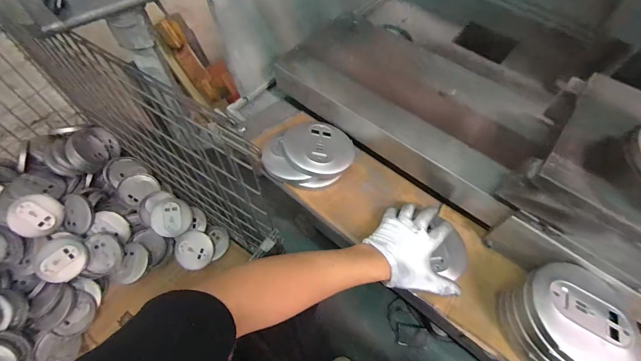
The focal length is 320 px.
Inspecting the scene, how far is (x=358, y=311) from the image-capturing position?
46.92 inches

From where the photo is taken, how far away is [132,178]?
42.73 inches

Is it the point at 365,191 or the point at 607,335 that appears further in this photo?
the point at 365,191

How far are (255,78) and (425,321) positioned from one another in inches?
39.30

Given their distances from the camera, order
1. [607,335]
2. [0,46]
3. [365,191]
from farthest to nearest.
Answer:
[0,46] > [365,191] > [607,335]

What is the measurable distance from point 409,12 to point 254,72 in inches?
20.12

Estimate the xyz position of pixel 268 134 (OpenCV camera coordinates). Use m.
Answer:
(-0.104, -0.093, 0.635)

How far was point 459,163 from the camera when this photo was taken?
529mm

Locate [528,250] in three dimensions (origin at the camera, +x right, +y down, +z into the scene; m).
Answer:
(0.319, 0.107, 0.485)

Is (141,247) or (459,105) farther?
(141,247)

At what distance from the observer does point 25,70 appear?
39.17 inches

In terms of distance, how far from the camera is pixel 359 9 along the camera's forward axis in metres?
0.886

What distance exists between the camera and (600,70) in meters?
0.688

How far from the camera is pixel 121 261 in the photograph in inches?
38.68

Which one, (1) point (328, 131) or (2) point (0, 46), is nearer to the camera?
(1) point (328, 131)

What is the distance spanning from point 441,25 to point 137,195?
43.77 inches

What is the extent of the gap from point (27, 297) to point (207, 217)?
20.51 inches

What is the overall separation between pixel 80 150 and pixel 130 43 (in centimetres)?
63.0

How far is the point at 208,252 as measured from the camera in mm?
1067

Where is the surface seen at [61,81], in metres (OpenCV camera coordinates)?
(-0.914, -0.351, 1.117)

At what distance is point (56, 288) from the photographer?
2.990 feet

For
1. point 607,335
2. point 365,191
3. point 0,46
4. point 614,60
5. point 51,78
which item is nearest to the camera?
point 607,335

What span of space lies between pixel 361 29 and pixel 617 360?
0.688 m
